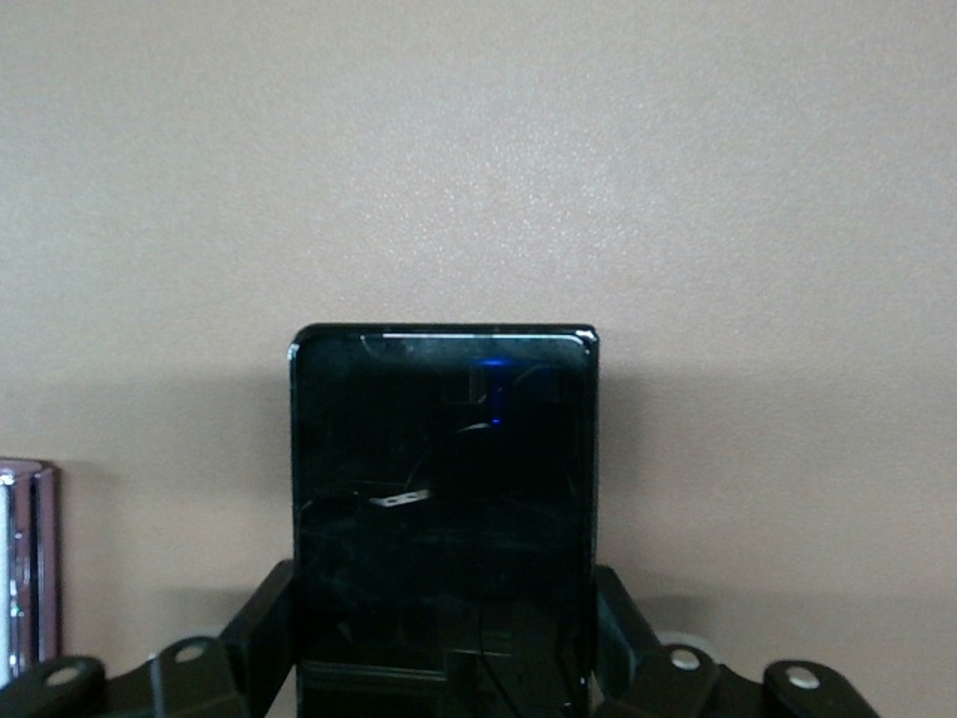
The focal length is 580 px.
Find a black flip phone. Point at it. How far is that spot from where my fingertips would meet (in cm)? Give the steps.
Where the fingertips would meet: at (446, 584), depth ≈ 16.4 cm
Black flip phone: at (443, 440), depth ≈ 12.9 cm
Ahead = object depth - fingertip depth = 12.9 - 16.4 = -3.5 cm
Right of the fingertips ≈ 0.2 cm
Down from the fingertips ≈ -4.6 cm
Total distance = √(ahead² + right² + down²) = √((-3.5)² + 0.2² + (-4.6)²) = 5.8 cm
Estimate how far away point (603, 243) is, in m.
0.14
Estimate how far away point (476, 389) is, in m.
0.13
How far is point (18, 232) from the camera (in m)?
0.14
